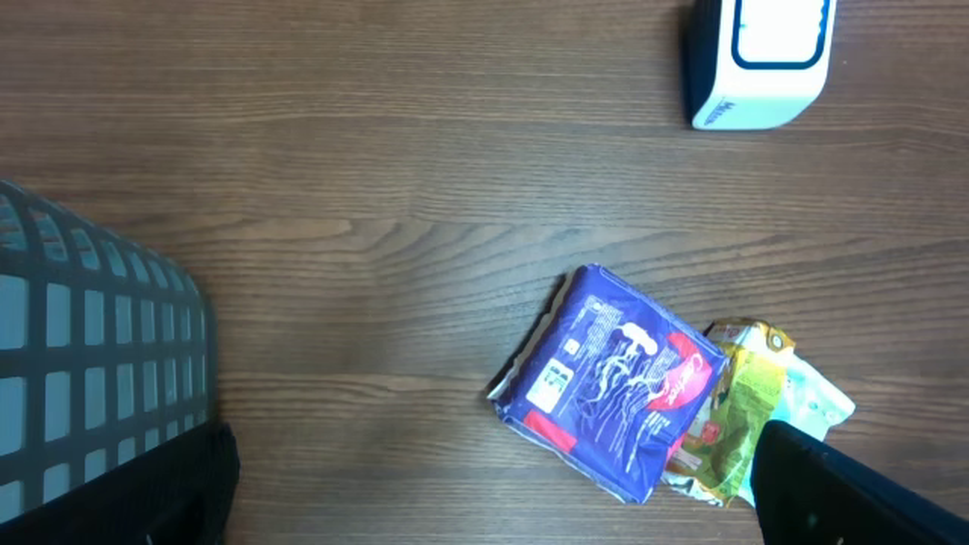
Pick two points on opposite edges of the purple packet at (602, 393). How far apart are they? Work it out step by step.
Physical size ≈ 12.6 cm
Endpoints: (562, 456), (660, 306)
Size in the image = √((660 − 562)² + (456 − 306)²) = 179 px
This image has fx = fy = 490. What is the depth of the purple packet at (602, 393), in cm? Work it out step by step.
Distance from the camera = focal length × physical size / size in the image = 490 × 12.6 / 179 = 34.5 cm
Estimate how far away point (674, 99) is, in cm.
43.3
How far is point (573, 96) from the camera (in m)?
0.427
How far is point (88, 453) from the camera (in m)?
0.210
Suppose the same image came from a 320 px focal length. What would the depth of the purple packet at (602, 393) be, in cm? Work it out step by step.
Distance from the camera = focal length × physical size / size in the image = 320 × 12.6 / 179 = 22.5 cm
